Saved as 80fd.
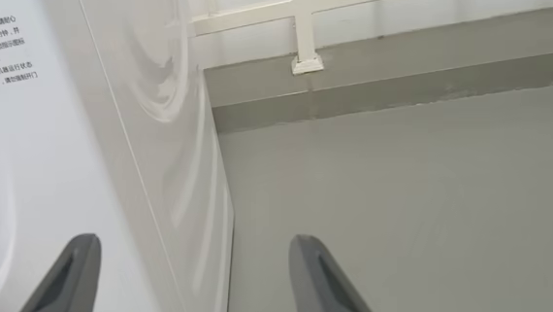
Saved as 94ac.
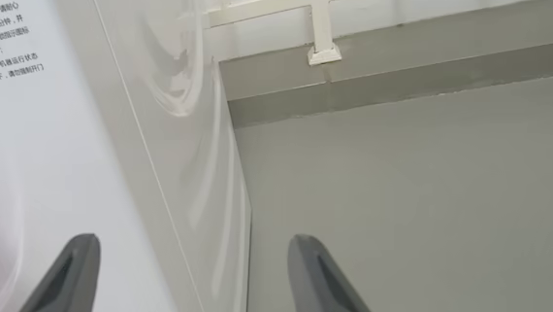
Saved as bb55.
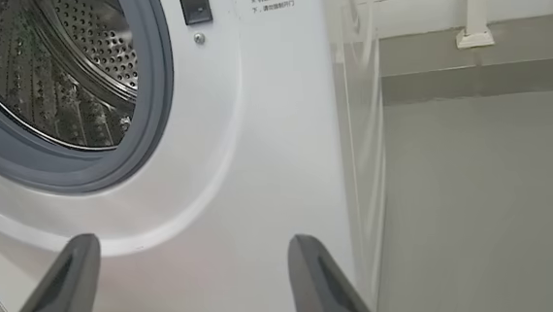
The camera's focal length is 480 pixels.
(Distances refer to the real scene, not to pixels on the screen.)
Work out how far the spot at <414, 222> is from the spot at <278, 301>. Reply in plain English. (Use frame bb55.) The straight-line distance between the spot at <414, 222> and the spot at <278, 301> is 36.9 cm.
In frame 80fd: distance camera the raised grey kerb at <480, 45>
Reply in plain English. Relative to the camera, the raised grey kerb at <480, 45> sits at a depth of 107.1 cm.
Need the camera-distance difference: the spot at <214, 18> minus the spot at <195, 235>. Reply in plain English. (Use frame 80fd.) From the camera, the spot at <214, 18> is more distant than the spot at <195, 235> by 46.3 cm.
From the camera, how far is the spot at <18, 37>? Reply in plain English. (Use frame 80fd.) Seen from the camera, the spot at <18, 37> lies at a depth of 23.2 cm.
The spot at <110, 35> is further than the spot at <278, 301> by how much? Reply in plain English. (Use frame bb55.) The spot at <110, 35> sits deeper in the scene than the spot at <278, 301>, by 20.6 cm.
